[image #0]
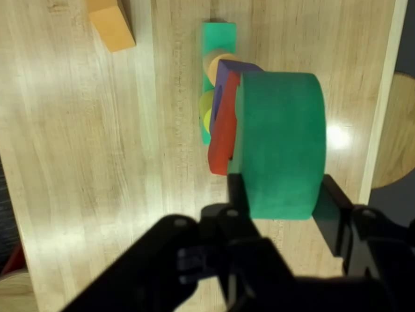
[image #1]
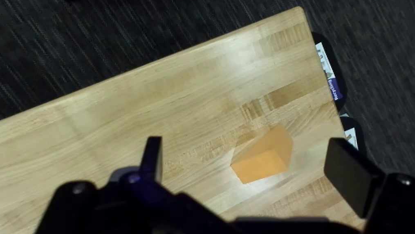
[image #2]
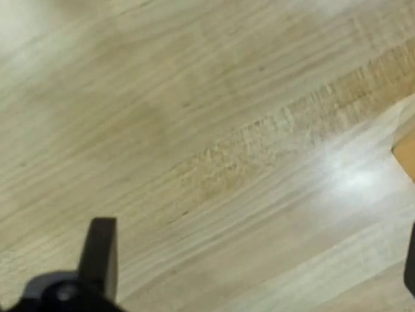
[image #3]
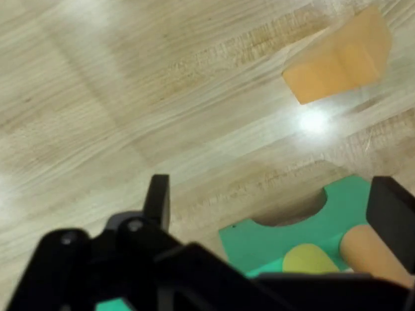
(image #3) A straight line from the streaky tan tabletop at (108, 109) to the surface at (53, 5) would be 9.4cm long.
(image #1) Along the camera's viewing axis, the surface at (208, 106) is 44.5cm out.
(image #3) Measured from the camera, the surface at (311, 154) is 37.3cm away.
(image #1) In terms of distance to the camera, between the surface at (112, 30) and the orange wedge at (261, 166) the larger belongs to the surface at (112, 30).
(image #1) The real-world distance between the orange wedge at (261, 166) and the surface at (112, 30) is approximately 107.9cm.
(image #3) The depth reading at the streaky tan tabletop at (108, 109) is 32.4cm.
